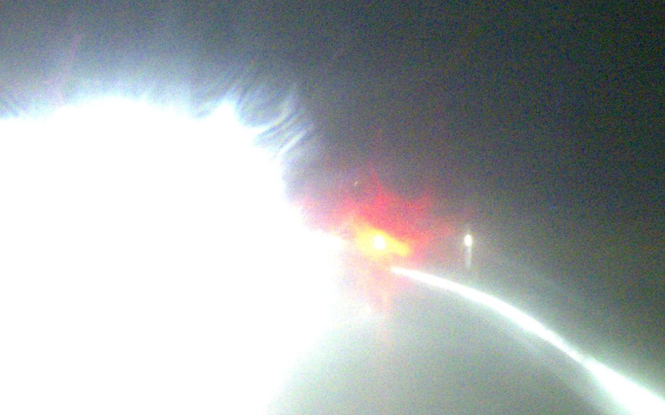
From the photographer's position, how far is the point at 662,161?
42.4 m

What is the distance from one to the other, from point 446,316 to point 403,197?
155 cm

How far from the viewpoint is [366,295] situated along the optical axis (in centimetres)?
2506

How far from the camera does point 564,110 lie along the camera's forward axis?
5009 cm

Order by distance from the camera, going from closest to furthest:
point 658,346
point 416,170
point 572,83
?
point 658,346, point 416,170, point 572,83

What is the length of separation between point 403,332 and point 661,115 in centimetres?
1900

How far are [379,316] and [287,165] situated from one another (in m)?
2.14

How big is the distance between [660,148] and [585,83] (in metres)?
7.69

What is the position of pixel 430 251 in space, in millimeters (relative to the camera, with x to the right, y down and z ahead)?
(1203, 531, 25048)

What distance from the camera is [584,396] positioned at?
16164 millimetres

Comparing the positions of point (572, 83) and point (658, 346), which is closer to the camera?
point (658, 346)

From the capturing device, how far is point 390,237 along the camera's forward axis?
987 inches

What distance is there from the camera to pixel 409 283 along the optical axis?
82.7ft

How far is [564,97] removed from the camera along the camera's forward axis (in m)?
50.1

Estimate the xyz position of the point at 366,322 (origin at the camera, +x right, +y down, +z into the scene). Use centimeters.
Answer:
(41, 139, 2504)

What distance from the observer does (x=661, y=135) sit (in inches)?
1674

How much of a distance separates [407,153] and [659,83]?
22.8m

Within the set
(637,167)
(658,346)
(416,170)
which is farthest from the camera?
(637,167)

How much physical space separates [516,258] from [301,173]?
14788 mm

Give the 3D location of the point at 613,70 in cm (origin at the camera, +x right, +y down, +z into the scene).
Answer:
(683, -332, 4960)

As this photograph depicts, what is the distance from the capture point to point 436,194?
2524cm

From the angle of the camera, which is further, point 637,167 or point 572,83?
point 572,83
